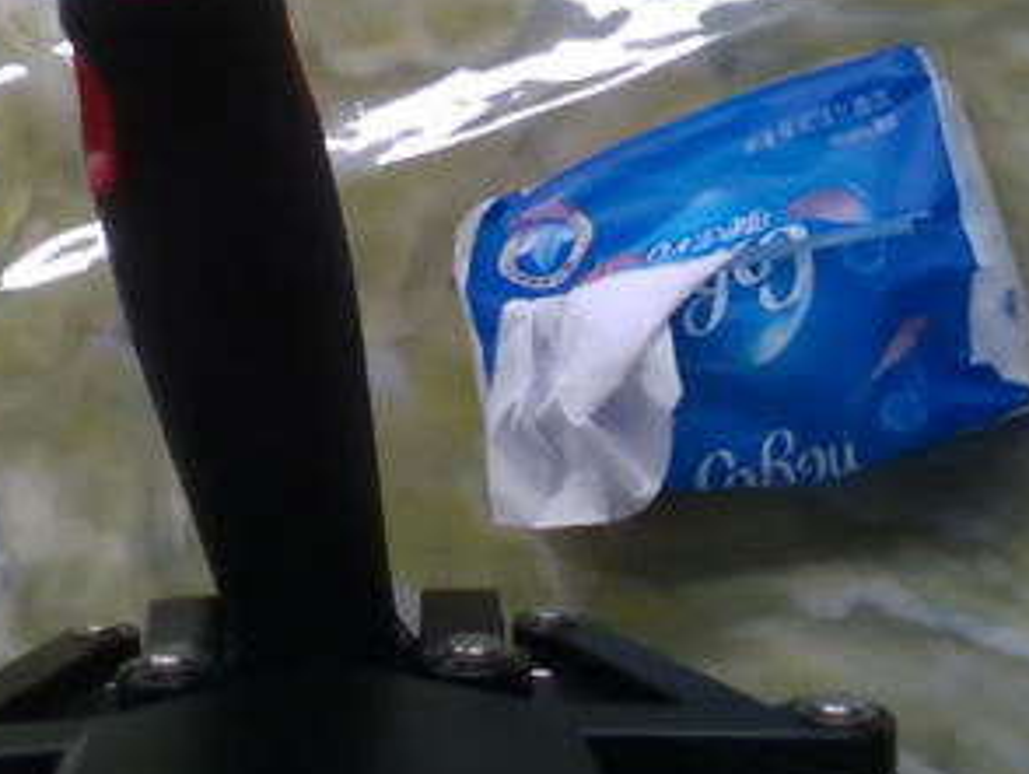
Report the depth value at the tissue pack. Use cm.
approx. 41.1 cm
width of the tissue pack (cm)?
approx. 14.1 cm
